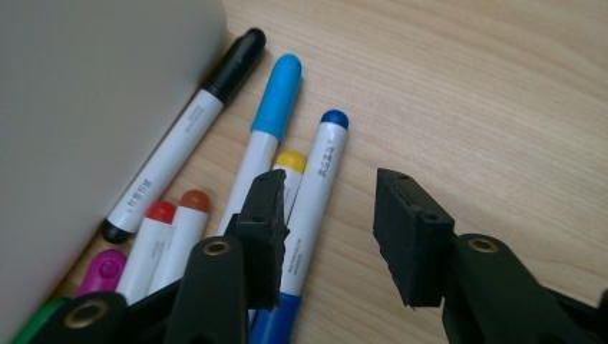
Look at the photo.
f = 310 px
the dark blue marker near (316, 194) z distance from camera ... 14 centimeters
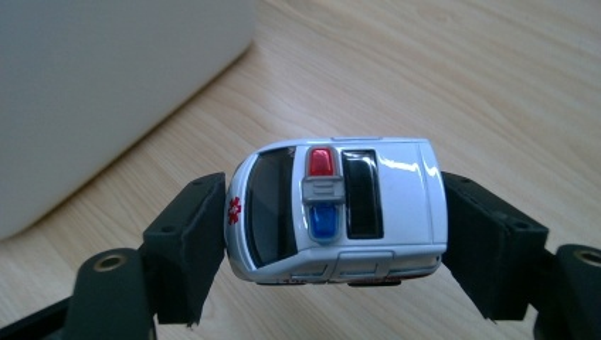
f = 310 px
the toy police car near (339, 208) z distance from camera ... 8 centimeters
